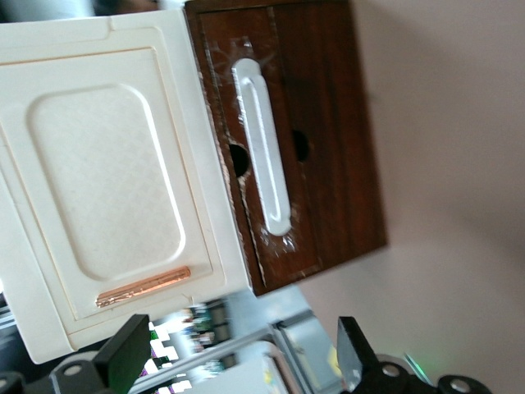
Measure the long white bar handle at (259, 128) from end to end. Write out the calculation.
True size: about 21.5 cm
Opposite edges: (245, 58), (282, 235)
Apparent size = sqrt((282 - 245)^2 + (235 - 58)^2) = 181 px
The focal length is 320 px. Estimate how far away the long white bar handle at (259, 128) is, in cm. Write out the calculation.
Distance = focal length * true size / apparent size = 320 * 21.5 / 181 = 38.0 cm
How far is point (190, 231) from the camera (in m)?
0.380
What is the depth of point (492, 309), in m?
0.338
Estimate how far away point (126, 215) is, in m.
0.352
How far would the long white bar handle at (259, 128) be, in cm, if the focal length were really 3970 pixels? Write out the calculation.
Distance = focal length * true size / apparent size = 3970 * 21.5 / 181 = 471.6 cm
